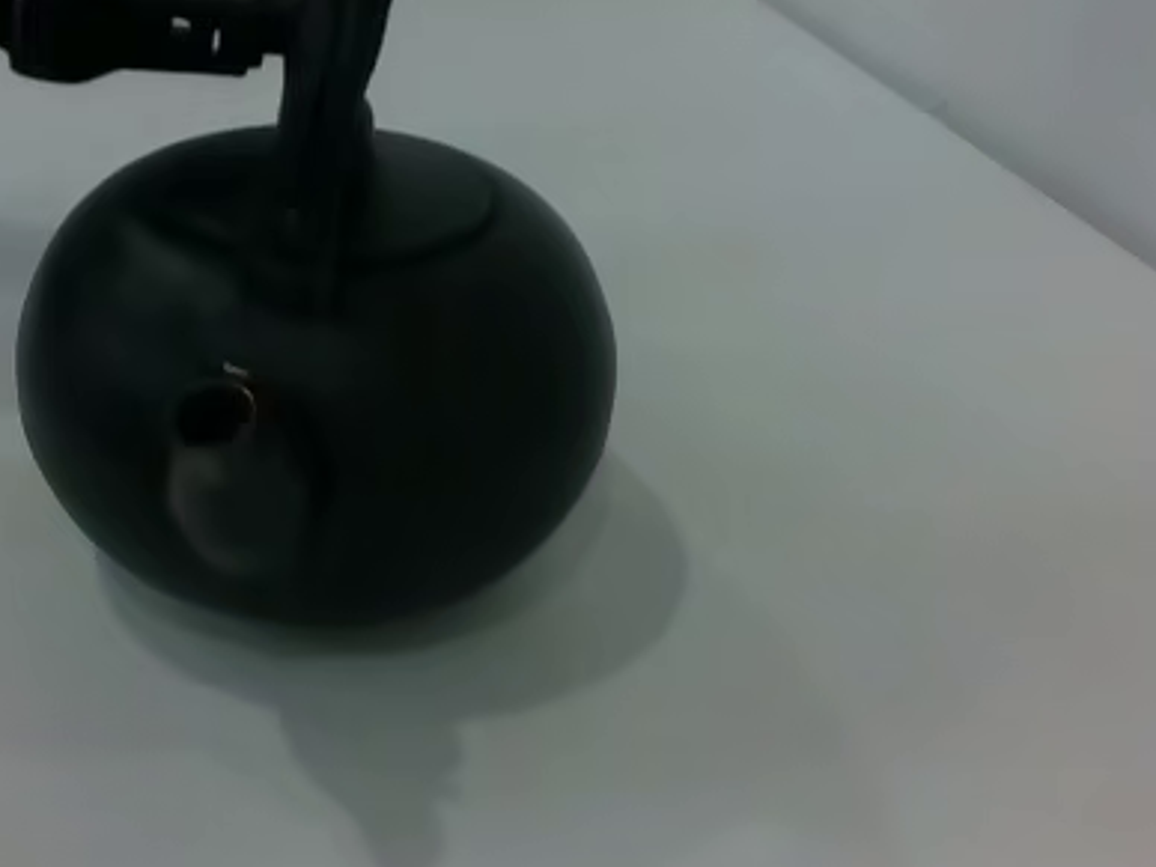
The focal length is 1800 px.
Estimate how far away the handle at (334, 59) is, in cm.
32.5
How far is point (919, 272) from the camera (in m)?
0.511
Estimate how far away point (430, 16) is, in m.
0.671
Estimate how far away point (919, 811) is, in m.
0.336
